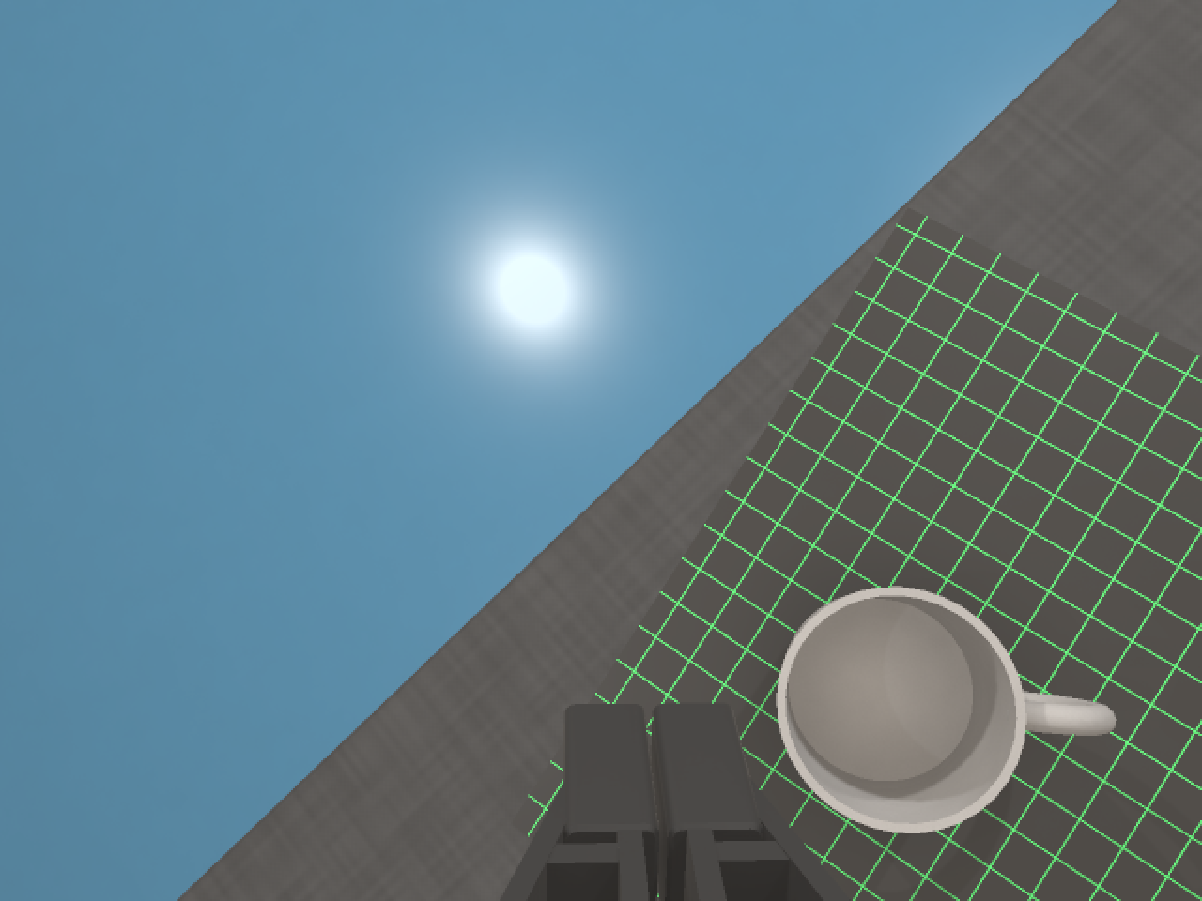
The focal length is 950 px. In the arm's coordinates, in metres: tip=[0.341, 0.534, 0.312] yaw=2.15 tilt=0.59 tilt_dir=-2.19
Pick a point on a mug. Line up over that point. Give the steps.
Mug: pixel (911, 710)
Where the gripper would land: (754, 654)
Gap right in the picture ≈ 0.063 m
Gap up in the picture ≈ -0.022 m
Picture right, in the arm's axes = (cos(yaw), sin(yaw)) = (cos(2.15), sin(2.15)) = (-0.547, 0.837)
Picture up, in the arm's axes = (-sin(yaw), cos(yaw)) = (-0.837, -0.547)
Move = gap right * picture right + gap up * picture up = 0.063 * (-0.547, 0.837) + (-0.022) * (-0.837, -0.547) = (-0.016, 0.065) m
Target = tip + move = (0.341, 0.534) + (-0.016, 0.065) = (0.325, 0.599) m
Length of the move = sqrt((-0.016)^2 + 0.065^2) = 0.067 m
Already lined up (within 0.02 m)? 0.067 >= 0.02, so no
